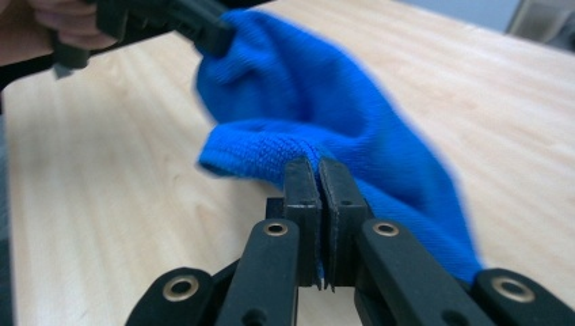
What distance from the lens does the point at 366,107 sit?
13.9 cm

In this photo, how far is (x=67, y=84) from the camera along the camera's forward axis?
15.16 inches

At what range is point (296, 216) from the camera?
0.246ft

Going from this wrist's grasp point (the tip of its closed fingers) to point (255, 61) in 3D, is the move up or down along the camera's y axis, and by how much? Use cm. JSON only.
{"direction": "up", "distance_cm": 6.9}

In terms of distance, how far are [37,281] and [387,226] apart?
0.804ft

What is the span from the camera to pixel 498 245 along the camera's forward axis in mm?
201

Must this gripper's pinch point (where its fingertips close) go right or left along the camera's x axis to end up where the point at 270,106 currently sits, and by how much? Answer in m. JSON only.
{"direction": "left", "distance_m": 0.019}

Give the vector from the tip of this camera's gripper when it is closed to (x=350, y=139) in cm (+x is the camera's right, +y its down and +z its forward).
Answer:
(2.1, -1.7, 2.5)

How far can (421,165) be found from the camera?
0.133 metres

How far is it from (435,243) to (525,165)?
0.190 meters

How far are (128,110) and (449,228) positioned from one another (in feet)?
1.109

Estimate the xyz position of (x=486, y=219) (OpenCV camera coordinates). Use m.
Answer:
(0.146, 0.042, 0.215)

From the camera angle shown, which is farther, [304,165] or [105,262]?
[105,262]

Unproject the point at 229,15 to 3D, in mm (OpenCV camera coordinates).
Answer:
(-36, -92, 185)

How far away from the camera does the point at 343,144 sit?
0.441 feet

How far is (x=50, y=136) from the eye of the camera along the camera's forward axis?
1.025 ft

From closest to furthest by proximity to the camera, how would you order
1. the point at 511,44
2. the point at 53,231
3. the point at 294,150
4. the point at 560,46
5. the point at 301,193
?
the point at 301,193, the point at 294,150, the point at 53,231, the point at 511,44, the point at 560,46

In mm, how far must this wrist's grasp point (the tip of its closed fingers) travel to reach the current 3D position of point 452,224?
79

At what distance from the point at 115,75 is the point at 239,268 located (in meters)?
0.429

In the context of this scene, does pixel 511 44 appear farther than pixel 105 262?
Yes

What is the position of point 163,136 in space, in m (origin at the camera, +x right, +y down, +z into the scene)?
(-0.126, -0.027, 0.301)

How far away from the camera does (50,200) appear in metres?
0.252

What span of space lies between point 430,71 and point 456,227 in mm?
274

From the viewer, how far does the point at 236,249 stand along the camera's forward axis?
21.0cm

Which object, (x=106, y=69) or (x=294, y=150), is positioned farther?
(x=106, y=69)

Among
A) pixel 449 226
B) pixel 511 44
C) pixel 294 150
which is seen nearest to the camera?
pixel 294 150

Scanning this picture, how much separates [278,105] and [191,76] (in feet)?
0.786
